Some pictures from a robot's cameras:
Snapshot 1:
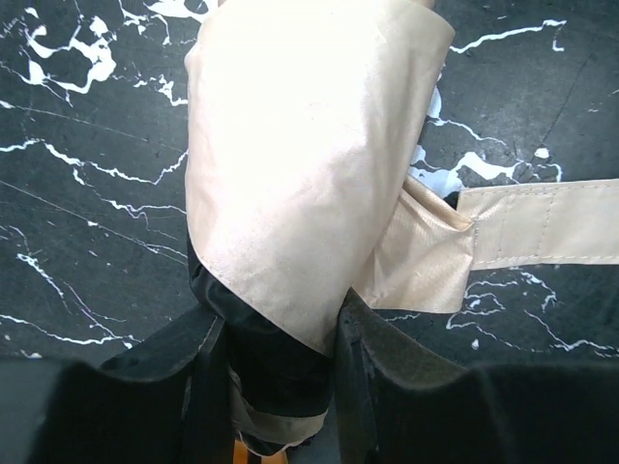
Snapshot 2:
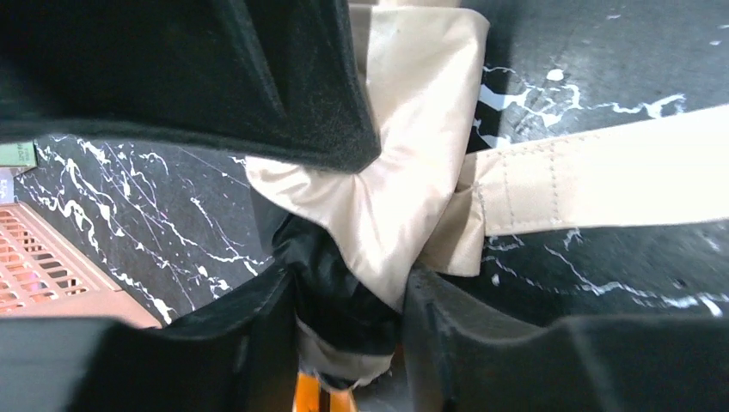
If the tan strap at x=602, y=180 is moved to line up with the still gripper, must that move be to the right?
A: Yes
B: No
B
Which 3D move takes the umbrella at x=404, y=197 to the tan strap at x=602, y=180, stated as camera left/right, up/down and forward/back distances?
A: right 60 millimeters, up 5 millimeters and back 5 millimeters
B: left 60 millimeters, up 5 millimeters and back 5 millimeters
A
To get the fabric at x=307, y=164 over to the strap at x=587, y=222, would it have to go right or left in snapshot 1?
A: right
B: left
A
